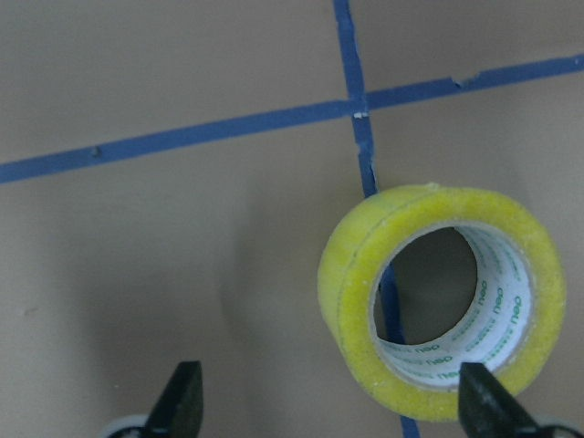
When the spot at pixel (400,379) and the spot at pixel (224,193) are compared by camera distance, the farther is the spot at pixel (224,193).
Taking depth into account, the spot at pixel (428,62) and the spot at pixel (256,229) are 4.4 in apart.
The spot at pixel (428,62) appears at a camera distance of 7.8 in.
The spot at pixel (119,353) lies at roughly 7.8 in from the camera.
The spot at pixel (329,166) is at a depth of 7.8 in.
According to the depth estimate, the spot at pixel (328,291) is 6.9 in from the camera.
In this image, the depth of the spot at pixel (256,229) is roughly 7.8 in.
